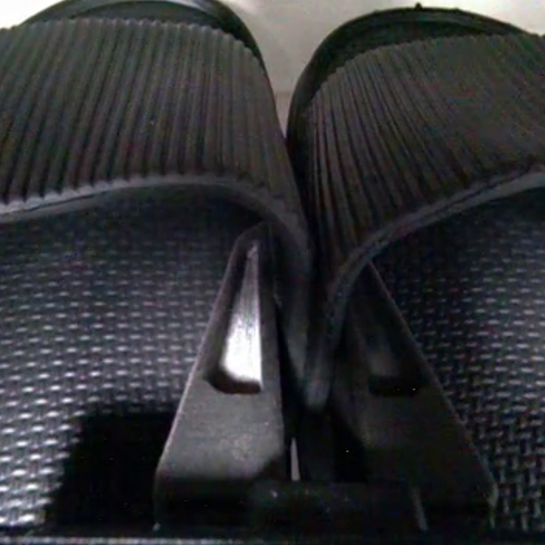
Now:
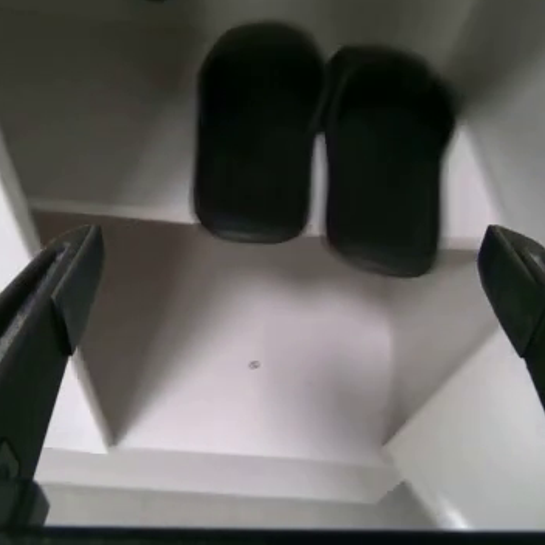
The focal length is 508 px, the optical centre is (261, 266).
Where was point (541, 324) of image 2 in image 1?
on the gripper
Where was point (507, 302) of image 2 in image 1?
on the gripper
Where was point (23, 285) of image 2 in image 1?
on the gripper
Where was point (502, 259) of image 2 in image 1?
on the gripper
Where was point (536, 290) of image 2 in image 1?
on the gripper
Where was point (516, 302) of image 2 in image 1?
on the gripper
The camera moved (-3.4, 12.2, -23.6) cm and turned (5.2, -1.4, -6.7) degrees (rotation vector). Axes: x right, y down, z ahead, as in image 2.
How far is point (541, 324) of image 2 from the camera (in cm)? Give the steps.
Same point in image 1: it moves with the camera, so can't triangulate
Depth by eye ~ 10.0 cm
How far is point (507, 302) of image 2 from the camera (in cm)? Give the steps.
Same point in image 1: it moves with the camera, so can't triangulate
Depth by eye ~ 11.2 cm
